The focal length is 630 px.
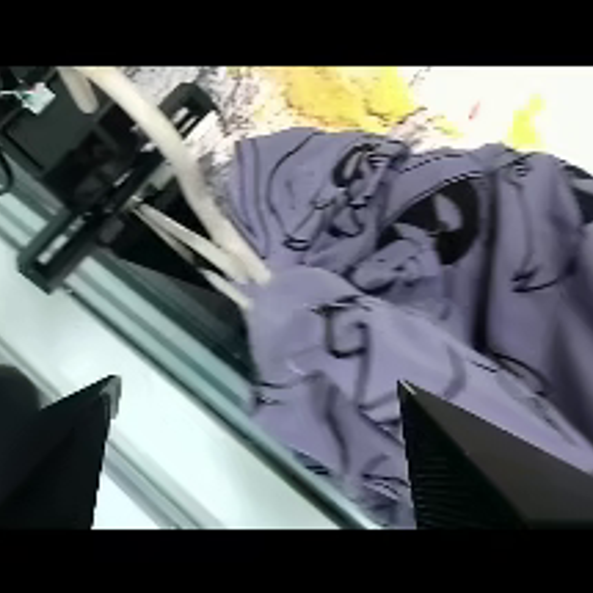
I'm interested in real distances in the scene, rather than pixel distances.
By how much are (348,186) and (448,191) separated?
0.069 metres

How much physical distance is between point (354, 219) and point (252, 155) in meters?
0.119

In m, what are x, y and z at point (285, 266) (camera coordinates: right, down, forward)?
(-0.008, -0.023, 0.474)

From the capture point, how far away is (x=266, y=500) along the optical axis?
517mm

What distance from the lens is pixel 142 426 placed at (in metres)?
0.567

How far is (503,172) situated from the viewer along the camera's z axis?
0.446 meters

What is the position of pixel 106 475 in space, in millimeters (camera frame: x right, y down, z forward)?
(-177, 167, 571)

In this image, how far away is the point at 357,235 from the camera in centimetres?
46.2

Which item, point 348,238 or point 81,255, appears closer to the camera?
point 81,255

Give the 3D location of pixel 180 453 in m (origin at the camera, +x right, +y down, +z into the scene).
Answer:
(-0.103, 0.140, 0.550)

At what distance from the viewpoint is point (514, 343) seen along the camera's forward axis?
43.4 cm

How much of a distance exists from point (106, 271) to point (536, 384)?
395 millimetres

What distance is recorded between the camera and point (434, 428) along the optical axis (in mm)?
143

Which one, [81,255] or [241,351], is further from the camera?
[241,351]

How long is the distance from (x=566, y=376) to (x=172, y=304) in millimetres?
330

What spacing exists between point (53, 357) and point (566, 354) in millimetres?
458

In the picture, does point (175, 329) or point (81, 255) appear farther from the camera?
point (175, 329)

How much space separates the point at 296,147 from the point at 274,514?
0.988 ft

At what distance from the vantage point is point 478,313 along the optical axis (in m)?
0.447

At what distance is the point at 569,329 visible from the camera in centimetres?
42.1

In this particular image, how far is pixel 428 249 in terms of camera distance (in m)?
0.446
